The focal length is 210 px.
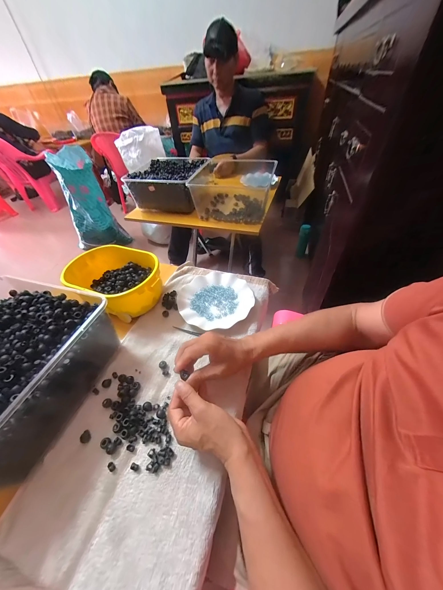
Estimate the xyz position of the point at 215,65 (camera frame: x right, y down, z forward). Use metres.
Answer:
(-0.030, -1.107, 1.031)

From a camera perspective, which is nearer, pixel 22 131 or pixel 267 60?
pixel 267 60

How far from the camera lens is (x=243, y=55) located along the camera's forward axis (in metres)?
1.214

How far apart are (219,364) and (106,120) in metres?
2.069

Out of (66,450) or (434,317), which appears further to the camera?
(66,450)

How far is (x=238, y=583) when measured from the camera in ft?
0.921

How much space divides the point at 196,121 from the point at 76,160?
80.8 cm

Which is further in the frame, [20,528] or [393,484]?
[20,528]

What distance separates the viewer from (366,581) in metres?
0.193

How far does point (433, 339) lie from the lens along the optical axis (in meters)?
0.225

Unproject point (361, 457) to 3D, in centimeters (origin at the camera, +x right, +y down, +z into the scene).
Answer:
(14.9, 17.3, 22.7)

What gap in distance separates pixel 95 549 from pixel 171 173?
3.790ft

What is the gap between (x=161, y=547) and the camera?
0.273 m

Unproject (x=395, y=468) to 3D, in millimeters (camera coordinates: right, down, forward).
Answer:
(163, 163, 201)

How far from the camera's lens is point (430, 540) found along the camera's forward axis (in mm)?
161

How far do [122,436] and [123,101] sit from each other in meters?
2.096

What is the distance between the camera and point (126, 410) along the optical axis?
14.76 inches

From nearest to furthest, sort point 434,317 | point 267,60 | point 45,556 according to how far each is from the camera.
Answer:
point 434,317, point 45,556, point 267,60

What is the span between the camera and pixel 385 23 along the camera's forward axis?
0.491 m

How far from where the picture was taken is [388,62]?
0.456 meters

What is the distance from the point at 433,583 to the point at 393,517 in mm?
35

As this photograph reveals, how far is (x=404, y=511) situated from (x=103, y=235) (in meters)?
1.808

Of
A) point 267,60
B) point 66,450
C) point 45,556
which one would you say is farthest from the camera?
point 267,60
